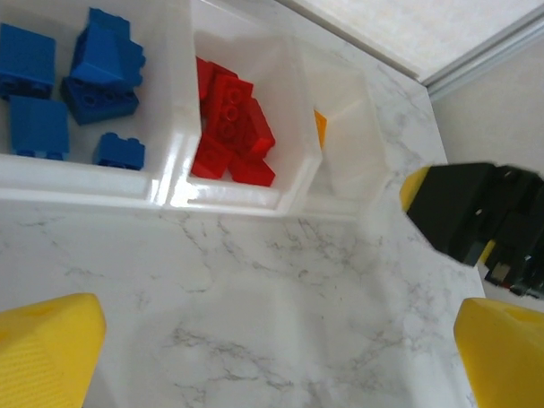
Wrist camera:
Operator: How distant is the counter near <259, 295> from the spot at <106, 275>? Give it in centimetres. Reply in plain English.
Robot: The vector from the spot at <106, 275> to the counter near <259, 295> has a length of 13.6cm.
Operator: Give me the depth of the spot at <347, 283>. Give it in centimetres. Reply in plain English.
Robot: The distance between the lens and the spot at <347, 283> is 40.4cm.
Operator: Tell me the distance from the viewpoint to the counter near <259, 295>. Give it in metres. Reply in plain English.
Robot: Seen from the camera, the counter near <259, 295> lies at a depth of 0.330m.
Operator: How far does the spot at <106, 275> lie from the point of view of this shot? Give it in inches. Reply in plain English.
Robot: Seen from the camera, the spot at <106, 275> lies at a depth of 10.1in.
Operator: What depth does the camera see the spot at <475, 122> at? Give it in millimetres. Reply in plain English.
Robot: The spot at <475, 122> is at a depth of 707mm.
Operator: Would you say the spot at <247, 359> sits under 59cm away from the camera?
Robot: yes
